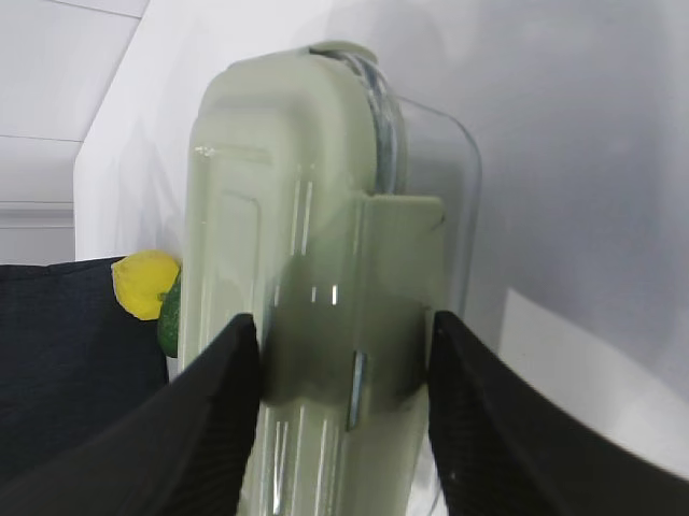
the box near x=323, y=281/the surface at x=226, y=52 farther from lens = surface at x=226, y=52
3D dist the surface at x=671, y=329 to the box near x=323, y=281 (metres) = 0.071
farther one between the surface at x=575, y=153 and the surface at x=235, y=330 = surface at x=575, y=153
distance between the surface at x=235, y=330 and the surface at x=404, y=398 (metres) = 0.038
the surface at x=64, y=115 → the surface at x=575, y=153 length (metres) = 0.744
